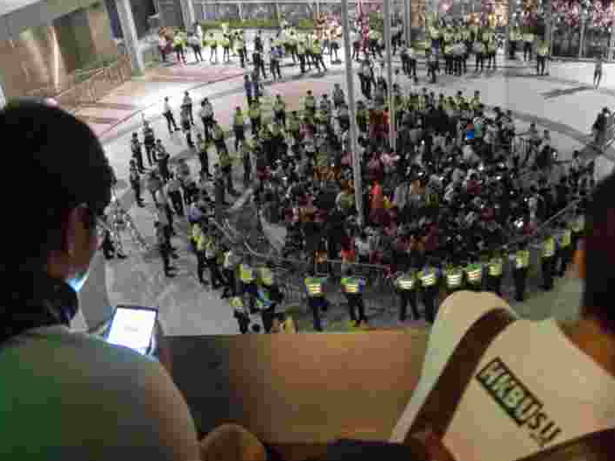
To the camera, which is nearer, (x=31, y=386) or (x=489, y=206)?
(x=31, y=386)

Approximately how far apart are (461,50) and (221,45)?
9.54 m

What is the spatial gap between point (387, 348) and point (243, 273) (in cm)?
804

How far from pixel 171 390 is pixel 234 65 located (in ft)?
82.3

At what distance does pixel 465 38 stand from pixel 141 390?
21933mm

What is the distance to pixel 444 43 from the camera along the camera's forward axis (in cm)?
2123

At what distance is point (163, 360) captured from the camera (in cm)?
274

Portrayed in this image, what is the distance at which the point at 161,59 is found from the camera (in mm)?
26727

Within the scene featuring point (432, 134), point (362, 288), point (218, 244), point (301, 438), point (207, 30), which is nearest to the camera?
point (301, 438)

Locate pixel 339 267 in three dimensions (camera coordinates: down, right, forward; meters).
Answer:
(0.67, 0.60, 11.47)

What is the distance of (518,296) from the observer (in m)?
10.6

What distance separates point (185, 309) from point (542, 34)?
17046mm

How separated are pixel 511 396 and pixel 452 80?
2107 centimetres

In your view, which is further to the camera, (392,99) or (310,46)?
(310,46)

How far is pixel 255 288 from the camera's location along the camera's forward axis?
10776mm

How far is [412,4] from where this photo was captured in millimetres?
24086

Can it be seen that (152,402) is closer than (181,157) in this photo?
Yes

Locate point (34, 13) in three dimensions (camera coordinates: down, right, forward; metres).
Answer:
(-6.27, -7.85, 18.69)

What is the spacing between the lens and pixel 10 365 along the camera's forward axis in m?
1.08

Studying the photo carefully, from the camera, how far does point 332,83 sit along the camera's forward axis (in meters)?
21.9

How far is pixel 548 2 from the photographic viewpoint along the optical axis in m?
23.0

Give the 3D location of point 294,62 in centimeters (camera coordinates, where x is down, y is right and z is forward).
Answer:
(-641, -49, 2398)

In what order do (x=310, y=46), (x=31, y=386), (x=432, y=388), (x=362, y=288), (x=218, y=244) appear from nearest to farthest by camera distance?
(x=31, y=386)
(x=432, y=388)
(x=362, y=288)
(x=218, y=244)
(x=310, y=46)
